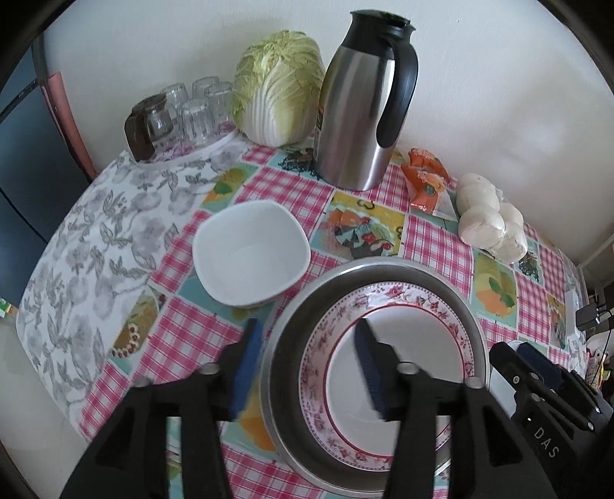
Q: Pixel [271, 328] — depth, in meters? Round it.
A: That's 0.24 m.
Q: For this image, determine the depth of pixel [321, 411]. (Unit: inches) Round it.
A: Depth: 7 in.
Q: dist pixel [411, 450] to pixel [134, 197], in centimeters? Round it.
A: That's roughly 46 cm.
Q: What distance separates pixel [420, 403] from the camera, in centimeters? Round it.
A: About 6 cm.
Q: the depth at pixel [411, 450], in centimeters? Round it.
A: It's about 4 cm away.
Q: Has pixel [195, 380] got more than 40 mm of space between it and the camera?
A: Yes.
